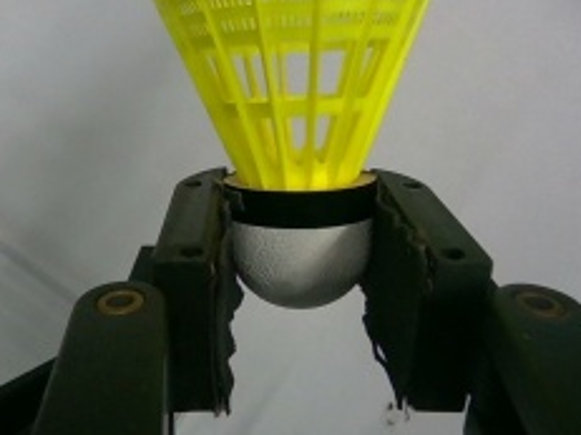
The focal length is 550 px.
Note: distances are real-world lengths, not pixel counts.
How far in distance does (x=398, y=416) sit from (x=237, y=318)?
8.4 centimetres

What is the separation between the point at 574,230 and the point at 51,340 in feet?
0.81

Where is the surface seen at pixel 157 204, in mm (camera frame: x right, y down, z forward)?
(-59, -6, 237)

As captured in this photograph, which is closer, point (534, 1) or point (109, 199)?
point (109, 199)

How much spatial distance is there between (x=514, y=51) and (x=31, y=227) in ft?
0.80

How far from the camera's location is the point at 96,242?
0.23m

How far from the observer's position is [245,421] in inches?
9.31

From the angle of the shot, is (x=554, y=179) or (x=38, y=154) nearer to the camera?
(x=38, y=154)

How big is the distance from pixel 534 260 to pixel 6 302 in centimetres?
23.9

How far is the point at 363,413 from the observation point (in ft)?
0.81

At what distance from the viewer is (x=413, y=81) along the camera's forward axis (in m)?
0.26

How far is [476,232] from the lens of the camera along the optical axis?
264mm

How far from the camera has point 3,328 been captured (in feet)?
0.72

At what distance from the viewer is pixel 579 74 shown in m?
0.28

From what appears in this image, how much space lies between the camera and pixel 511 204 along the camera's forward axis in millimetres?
268

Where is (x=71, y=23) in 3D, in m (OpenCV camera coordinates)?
(-0.099, -0.088, 0.237)

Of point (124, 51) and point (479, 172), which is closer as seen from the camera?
point (124, 51)
